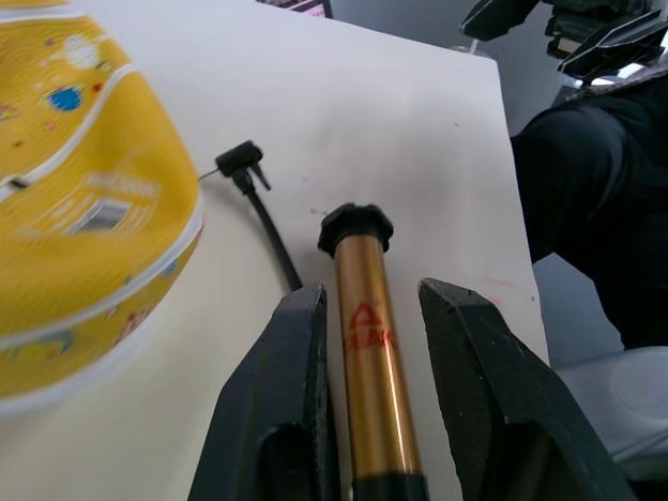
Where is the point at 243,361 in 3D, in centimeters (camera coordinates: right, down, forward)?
(-1.5, 1.8, 7.0)

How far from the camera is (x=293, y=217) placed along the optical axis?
28.2 cm

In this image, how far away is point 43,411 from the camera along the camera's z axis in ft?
0.565

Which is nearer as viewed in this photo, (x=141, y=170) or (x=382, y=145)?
(x=141, y=170)

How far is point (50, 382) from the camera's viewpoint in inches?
6.36

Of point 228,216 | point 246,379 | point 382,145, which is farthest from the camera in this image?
point 382,145

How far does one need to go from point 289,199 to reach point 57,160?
151 millimetres

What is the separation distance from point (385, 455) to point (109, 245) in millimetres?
126

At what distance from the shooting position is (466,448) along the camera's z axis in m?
0.072

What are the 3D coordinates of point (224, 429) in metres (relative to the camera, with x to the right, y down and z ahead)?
(-0.016, 0.026, 0.060)

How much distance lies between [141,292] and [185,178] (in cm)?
5.6

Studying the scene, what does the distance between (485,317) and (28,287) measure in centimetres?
12.1

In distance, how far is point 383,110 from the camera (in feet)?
1.349

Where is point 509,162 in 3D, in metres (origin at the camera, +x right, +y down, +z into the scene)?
(0.159, -0.080, 0.382)

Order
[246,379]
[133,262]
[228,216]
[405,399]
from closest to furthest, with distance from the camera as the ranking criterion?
[246,379] → [133,262] → [405,399] → [228,216]

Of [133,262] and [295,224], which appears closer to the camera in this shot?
[133,262]

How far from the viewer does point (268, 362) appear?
0.068m

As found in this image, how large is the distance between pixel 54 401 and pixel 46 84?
133 millimetres

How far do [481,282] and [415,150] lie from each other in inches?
5.84

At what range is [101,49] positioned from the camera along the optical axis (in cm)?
19.1

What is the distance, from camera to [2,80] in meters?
0.159

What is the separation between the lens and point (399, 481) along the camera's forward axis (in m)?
0.152
